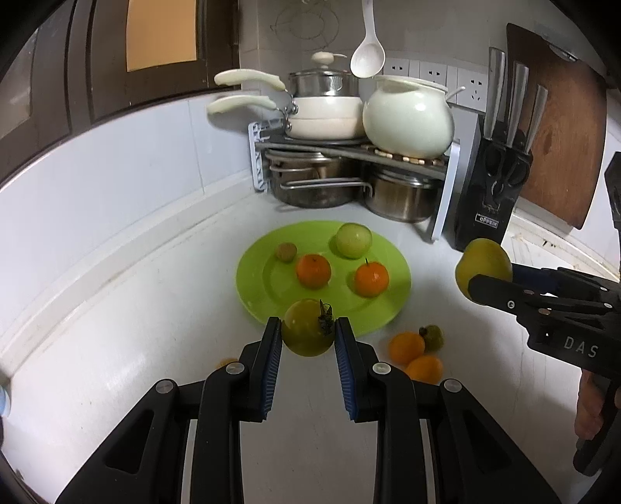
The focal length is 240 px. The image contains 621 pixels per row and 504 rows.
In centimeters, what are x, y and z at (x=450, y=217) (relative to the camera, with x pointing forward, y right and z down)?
(44.5, 31.0, -10.1)

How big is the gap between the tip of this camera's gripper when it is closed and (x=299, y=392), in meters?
0.104

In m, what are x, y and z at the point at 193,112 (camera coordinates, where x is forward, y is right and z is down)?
(0.338, -0.211, -0.279)

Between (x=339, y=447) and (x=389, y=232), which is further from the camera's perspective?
(x=389, y=232)

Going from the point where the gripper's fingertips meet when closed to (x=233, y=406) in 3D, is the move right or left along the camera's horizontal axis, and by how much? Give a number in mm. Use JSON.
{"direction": "left", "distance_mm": 22}

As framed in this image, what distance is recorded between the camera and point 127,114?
0.243m

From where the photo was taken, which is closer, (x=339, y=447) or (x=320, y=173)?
(x=339, y=447)

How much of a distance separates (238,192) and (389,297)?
0.395 metres

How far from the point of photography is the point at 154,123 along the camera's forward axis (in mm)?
288

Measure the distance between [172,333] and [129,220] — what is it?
23.2 cm

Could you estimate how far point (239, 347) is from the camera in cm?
23.1

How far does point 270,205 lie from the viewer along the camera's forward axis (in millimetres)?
485

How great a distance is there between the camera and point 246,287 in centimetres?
27.4

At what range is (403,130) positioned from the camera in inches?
11.24

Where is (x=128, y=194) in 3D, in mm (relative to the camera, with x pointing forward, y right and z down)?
(305, -301, -116)

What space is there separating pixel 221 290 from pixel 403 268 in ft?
0.787

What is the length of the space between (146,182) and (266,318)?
320 mm

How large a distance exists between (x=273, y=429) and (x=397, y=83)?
1.416 ft

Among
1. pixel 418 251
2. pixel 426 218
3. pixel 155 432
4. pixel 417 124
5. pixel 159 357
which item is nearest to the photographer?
pixel 155 432

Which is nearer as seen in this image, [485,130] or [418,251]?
[485,130]

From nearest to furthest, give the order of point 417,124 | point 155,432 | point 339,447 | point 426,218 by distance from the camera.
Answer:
point 155,432, point 339,447, point 417,124, point 426,218

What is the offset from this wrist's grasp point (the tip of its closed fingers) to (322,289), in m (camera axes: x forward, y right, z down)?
(0.158, 0.018, -0.003)

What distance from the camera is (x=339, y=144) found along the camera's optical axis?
373 mm

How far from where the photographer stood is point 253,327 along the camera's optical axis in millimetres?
252

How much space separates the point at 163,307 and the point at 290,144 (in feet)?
1.133

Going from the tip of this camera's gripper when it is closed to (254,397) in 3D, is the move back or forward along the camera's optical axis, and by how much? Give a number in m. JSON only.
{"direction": "back", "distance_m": 0.067}

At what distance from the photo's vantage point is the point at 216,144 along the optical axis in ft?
1.356
